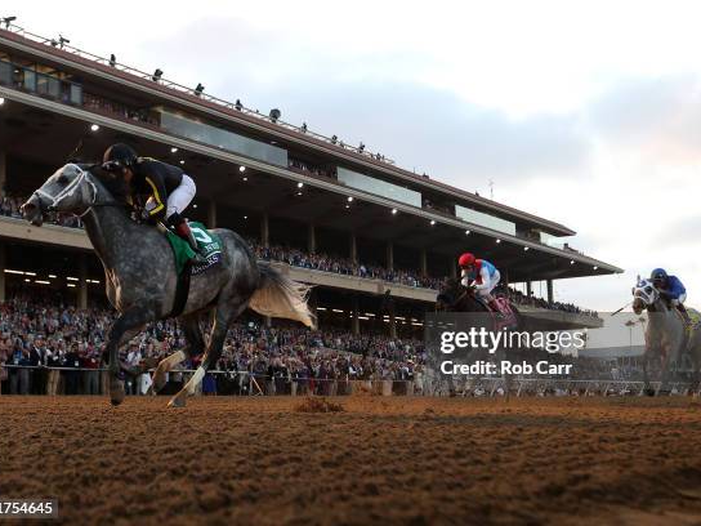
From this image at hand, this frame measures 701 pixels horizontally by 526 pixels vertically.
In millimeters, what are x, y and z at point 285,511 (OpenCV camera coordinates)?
(-247, 942, 3015)

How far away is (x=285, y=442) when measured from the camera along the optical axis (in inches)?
204

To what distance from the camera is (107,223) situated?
356 inches

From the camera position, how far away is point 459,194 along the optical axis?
55432 mm

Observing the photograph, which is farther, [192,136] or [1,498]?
[192,136]

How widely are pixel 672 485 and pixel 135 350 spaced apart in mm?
21676

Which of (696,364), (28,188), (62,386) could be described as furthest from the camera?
(28,188)

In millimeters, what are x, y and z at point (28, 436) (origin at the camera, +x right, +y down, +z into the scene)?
(-2398, 1293, 5930)

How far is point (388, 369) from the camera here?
35211mm

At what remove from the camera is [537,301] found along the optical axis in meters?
64.1

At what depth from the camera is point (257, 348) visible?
30.5 meters

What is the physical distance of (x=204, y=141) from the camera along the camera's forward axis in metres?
36.3

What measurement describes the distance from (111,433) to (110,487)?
2.50 m

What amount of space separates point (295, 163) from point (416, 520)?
4243cm

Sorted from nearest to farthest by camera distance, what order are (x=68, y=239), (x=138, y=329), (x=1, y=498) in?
(x=1, y=498) < (x=138, y=329) < (x=68, y=239)

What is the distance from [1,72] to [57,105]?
2144mm

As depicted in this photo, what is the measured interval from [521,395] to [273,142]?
28.4 meters

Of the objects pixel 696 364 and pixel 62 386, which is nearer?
pixel 696 364

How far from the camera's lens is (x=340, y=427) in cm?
644

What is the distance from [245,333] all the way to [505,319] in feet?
67.1

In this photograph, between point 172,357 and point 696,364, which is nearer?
point 172,357

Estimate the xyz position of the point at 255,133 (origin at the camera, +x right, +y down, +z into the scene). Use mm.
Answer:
(-4976, -6806, 41712)

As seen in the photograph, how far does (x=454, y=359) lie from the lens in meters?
16.5
